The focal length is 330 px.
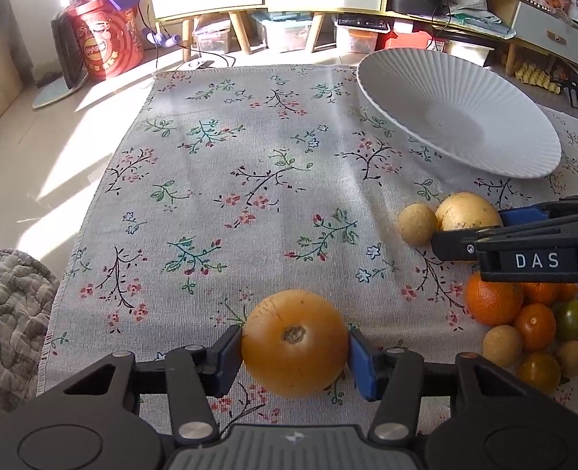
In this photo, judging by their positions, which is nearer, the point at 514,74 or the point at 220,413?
the point at 220,413

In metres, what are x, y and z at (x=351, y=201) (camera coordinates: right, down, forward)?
(0.042, -0.023, 0.224)

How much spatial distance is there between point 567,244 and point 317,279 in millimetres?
132

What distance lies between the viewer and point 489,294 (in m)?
0.160

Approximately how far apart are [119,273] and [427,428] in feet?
0.655

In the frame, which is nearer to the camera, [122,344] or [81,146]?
[122,344]

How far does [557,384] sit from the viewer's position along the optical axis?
0.132 m

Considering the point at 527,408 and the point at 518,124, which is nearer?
the point at 527,408

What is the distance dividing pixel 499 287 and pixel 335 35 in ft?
3.948

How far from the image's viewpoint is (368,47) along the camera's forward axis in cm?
105.3

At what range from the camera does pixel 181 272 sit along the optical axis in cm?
18.8

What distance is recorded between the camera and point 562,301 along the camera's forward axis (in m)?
0.168

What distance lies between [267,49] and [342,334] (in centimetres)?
119.7

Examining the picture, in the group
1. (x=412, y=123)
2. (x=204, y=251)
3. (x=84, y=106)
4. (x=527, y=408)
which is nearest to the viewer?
(x=527, y=408)

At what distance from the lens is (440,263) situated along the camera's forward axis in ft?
0.654

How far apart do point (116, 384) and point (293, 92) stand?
0.987ft

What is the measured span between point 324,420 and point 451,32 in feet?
4.225

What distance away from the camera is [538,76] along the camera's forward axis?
1070mm

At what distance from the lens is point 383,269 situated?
19.3 cm

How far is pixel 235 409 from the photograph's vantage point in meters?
0.148

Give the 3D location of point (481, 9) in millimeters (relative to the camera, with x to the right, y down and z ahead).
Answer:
(703, -856, 867)

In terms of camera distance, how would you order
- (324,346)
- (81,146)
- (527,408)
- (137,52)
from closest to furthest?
(527,408) < (324,346) < (81,146) < (137,52)

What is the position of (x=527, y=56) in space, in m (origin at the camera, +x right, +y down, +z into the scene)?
(1.056, -0.826, 1.043)
